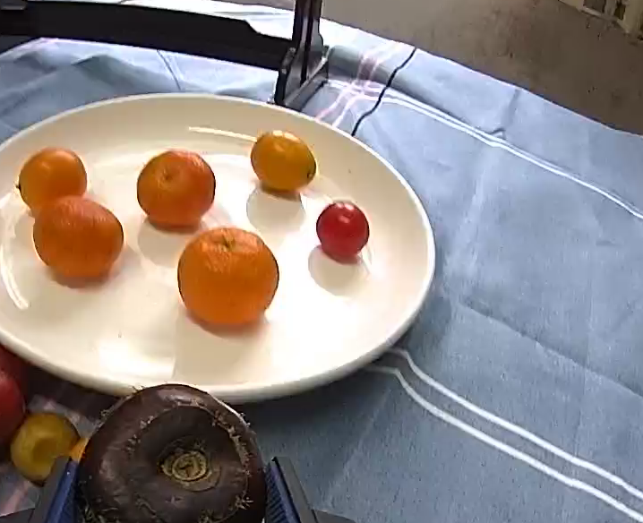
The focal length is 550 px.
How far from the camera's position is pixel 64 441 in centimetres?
17.7

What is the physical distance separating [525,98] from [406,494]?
0.514 metres

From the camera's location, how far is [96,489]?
99 millimetres

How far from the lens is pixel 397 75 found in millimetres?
547

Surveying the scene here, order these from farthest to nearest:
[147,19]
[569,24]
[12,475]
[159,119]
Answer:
1. [569,24]
2. [147,19]
3. [159,119]
4. [12,475]

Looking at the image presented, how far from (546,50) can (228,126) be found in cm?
87.4

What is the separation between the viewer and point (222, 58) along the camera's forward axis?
0.461 metres

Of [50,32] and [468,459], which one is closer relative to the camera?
[468,459]

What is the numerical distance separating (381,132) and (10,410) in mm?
366

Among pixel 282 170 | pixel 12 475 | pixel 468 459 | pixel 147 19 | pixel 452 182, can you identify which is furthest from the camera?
pixel 147 19

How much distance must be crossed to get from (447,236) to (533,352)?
98mm

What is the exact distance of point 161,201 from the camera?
0.934 ft

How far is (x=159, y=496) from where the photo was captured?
100 mm

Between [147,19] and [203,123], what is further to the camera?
[147,19]

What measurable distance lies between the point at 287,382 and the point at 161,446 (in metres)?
0.095

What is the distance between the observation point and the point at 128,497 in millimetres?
98

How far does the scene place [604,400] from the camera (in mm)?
273

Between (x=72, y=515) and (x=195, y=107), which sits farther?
(x=195, y=107)

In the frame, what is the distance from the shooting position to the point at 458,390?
10.24 inches

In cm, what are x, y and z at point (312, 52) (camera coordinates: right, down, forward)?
(0.0, -18.3, 46.4)

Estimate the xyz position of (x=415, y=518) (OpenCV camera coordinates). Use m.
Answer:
(0.042, 0.099, 0.203)

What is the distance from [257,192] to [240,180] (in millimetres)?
16

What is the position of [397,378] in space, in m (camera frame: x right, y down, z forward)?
(0.037, 0.053, 0.253)
